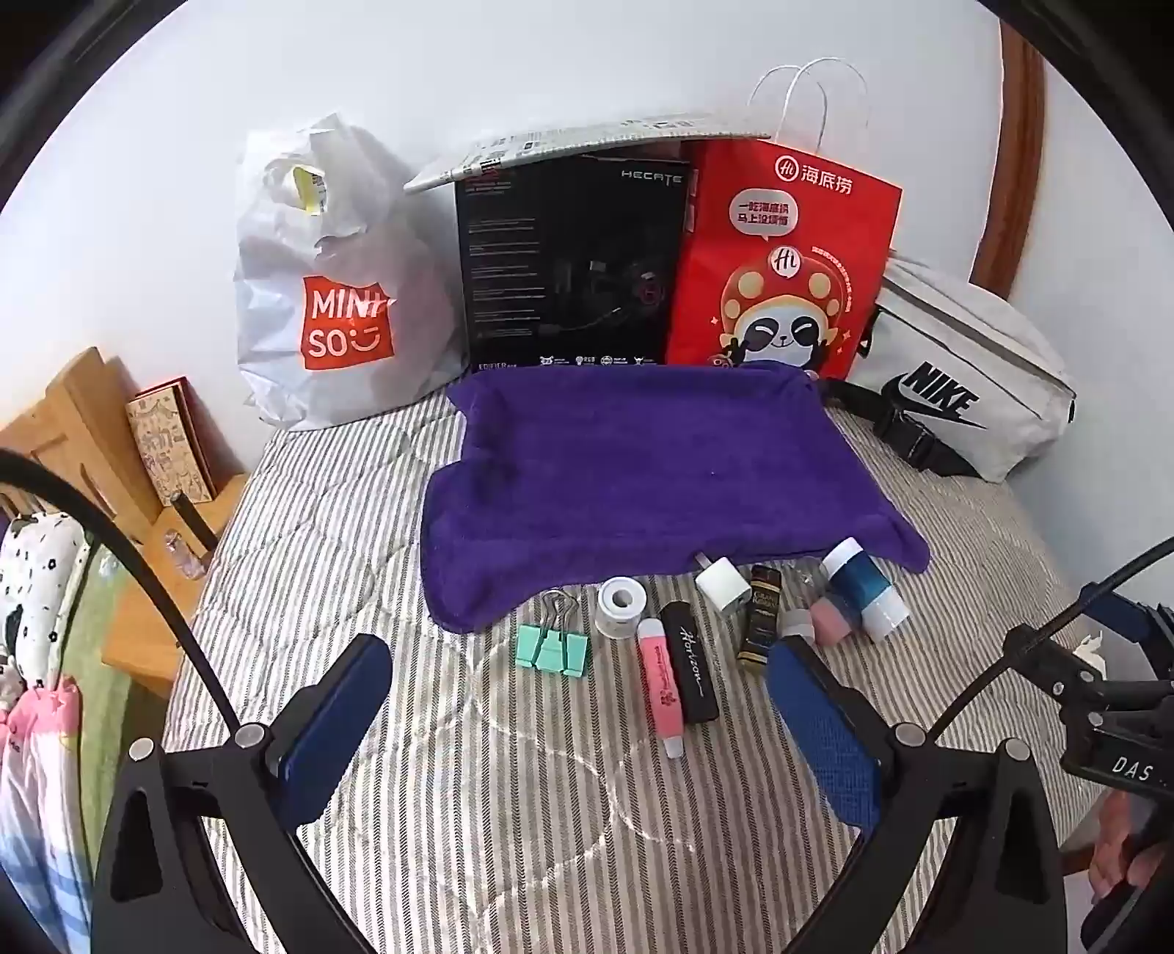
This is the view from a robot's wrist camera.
Would you say the tape roll at (x=621, y=597) is wider than 6 cm? Return a boolean.
False

Compute the depth of the white Miniso bag at (x=348, y=329) in camera coordinates.
31.7 cm from the camera.

which is nearer, the tape roll at (x=621, y=597) or the black headset box at (x=572, y=243)
Looks like the tape roll.

